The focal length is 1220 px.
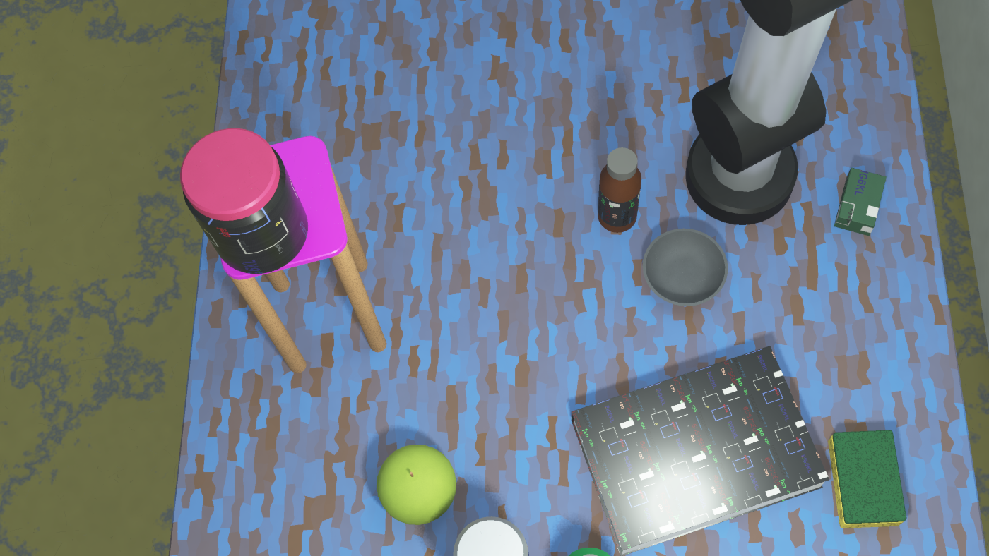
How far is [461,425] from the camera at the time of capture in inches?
48.73

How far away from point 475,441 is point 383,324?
16.1 centimetres

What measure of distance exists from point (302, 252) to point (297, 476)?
0.297 metres

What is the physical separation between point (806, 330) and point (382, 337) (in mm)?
436

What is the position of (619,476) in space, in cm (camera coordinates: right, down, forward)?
(12.0, 19.1, 117.5)

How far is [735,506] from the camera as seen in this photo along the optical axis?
1.158 metres

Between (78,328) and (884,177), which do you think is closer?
(884,177)

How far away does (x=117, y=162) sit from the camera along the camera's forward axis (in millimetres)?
2231

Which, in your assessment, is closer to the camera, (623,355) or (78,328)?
(623,355)

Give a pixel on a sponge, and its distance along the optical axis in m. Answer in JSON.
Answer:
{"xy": [867, 479], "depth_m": 1.166}

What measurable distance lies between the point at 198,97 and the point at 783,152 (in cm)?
131.8

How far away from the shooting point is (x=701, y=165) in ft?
4.258

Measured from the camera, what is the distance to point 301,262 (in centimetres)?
102.9

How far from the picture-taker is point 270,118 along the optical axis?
1.389m

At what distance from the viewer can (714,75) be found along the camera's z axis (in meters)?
1.380

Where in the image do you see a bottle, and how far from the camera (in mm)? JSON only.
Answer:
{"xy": [619, 191], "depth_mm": 1227}

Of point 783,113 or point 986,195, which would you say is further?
point 986,195

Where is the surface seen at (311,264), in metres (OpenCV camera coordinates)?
(-0.198, -0.014, 1.316)

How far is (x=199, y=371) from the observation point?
4.184 ft
